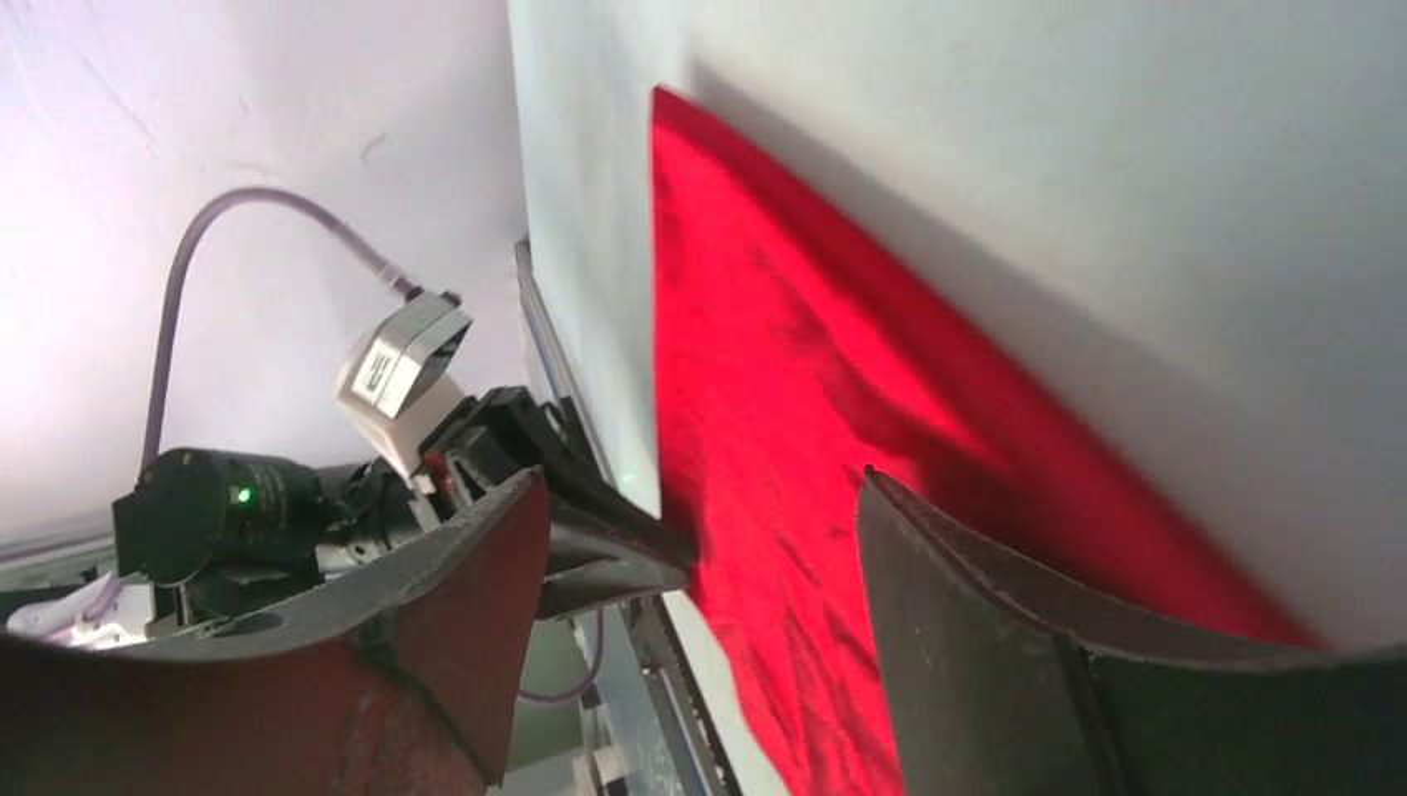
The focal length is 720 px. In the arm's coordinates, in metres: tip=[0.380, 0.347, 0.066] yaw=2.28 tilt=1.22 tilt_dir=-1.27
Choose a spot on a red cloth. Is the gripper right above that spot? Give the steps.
Red cloth: at (828, 373)
Where the gripper would land: (893, 434)
Error right in the image ≈ -0.029 m
Error up in the image ≈ 0.001 m
Image right, in the arm's axes = (cos(yaw), sin(yaw)) = (cos(2.28), sin(2.28)) = (-0.651, 0.759)
Image up, in the arm's axes = (-sin(yaw), cos(yaw)) = (-0.759, -0.651)
Move = error right × image right + error up × image up = -0.029 × (-0.651, 0.759) + 0.001 × (-0.759, -0.651) = (0.018, -0.023) m
New position = tip + move = (0.380, 0.347) + (0.018, -0.023) = (0.398, 0.324) m
Distance to move = √(0.018² + (-0.023)²) = 0.029 m
Lined up (within 0.02 m)? 0.029 ≥ 0.02, so no
